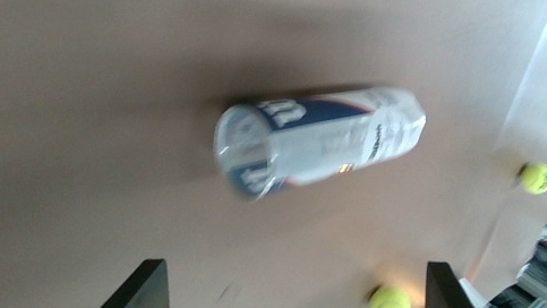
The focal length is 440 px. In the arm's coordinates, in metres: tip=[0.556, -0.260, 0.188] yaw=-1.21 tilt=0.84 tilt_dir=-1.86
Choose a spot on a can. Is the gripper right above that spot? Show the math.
Can: at (321, 142)
Going straight down, the gripper lands at: (108, 101)
Offset right in the image ≈ 0.128 m
Offset up in the image ≈ -0.062 m
Image right, in the arm's axes = (cos(yaw), sin(yaw)) = (cos(-1.21), sin(-1.21)) = (0.353, -0.936)
Image up, in the arm's axes = (-sin(yaw), cos(yaw)) = (0.936, 0.353)
Move = offset right * image right + offset up * image up = 0.128 * (0.353, -0.936) + (-0.062) * (0.936, 0.353) = (-0.013, -0.142) m
Target = tip + move = (0.556, -0.260) + (-0.013, -0.142) = (0.543, -0.402) m
Length of the move = sqrt((-0.013)^2 + (-0.142)^2) = 0.143 m
Lined up (within 0.02 m)? 0.143 >= 0.02, so no
